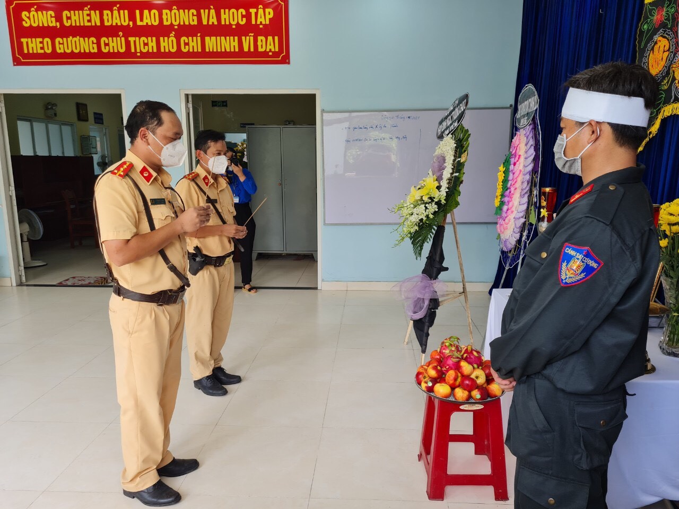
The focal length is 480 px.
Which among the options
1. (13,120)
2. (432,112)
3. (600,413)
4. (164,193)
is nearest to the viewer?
(600,413)

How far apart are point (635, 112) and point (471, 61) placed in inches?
159

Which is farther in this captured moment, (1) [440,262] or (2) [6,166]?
(2) [6,166]

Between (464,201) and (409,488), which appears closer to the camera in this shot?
(409,488)

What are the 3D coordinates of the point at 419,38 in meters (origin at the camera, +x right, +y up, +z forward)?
(0.81, 2.18, 4.82)

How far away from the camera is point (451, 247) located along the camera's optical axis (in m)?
5.20

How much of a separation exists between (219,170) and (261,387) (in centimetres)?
139

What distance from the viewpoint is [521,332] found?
1.18m

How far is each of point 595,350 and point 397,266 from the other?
4.14 metres

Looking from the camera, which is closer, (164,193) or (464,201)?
(164,193)

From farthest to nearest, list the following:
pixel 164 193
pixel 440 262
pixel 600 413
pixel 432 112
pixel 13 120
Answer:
1. pixel 13 120
2. pixel 432 112
3. pixel 440 262
4. pixel 164 193
5. pixel 600 413

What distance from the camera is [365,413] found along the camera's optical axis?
2725 mm

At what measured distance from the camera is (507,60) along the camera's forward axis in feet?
15.7

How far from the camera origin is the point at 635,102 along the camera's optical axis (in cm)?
117

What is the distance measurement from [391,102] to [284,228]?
2822mm

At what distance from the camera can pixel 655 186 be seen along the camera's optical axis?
243cm

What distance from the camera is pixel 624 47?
2.72m

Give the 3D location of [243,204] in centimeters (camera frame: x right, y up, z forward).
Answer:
(-111, 58, 551)

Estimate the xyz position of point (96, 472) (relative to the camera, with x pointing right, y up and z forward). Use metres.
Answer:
(-1.12, -1.01, 2.21)

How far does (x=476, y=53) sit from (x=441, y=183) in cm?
261

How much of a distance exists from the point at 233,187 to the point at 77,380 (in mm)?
2630

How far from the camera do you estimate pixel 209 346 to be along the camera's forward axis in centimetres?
298

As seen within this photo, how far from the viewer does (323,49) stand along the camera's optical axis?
4.89m
